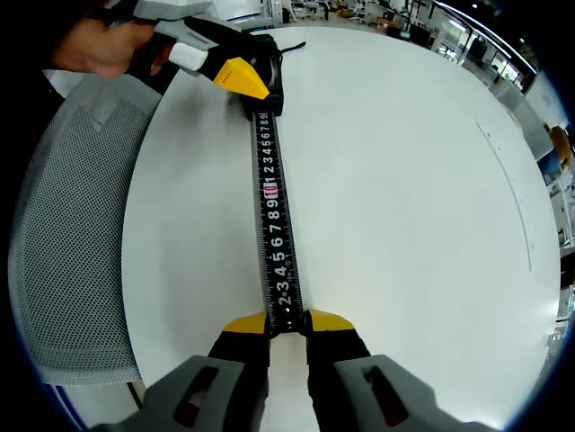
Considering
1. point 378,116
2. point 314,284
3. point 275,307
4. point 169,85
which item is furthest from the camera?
point 169,85

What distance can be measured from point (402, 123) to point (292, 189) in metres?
0.163

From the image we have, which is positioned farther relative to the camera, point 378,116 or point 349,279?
point 378,116

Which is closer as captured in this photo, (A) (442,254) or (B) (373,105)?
(A) (442,254)

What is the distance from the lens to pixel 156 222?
5.97 inches

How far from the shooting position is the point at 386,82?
208 millimetres

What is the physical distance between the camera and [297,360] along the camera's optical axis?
0.371 ft

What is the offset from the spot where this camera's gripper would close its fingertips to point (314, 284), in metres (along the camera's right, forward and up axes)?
(0.013, 0.005, 0.017)

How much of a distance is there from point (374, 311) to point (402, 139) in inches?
6.98

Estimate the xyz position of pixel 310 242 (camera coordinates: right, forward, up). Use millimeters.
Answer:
(15, 140, -15)

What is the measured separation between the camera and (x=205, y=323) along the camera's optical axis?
12.4cm

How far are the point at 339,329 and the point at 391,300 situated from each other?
70 millimetres

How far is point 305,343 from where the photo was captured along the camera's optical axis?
4.62 inches

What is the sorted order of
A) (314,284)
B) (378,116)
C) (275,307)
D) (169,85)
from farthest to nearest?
1. (169,85)
2. (378,116)
3. (314,284)
4. (275,307)

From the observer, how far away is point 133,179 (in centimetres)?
17.2

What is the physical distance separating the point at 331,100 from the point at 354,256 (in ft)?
0.589

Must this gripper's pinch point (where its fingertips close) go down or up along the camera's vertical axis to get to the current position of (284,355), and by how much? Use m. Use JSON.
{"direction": "down", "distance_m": 0.035}

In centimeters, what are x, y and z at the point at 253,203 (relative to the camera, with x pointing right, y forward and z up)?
(-3.0, 15.2, 1.5)

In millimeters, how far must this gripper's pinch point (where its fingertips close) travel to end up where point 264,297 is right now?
24

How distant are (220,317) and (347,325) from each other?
9.4 cm

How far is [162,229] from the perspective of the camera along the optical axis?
149 mm

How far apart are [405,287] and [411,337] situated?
4.6 cm

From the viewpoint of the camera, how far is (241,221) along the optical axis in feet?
0.484

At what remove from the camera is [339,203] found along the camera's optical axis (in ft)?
0.488

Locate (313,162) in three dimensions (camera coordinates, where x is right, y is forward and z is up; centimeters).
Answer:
(2.0, 16.1, 5.3)

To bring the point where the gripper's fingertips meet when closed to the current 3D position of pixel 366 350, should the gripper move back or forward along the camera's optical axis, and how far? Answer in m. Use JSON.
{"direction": "back", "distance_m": 0.061}

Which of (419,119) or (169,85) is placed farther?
(169,85)
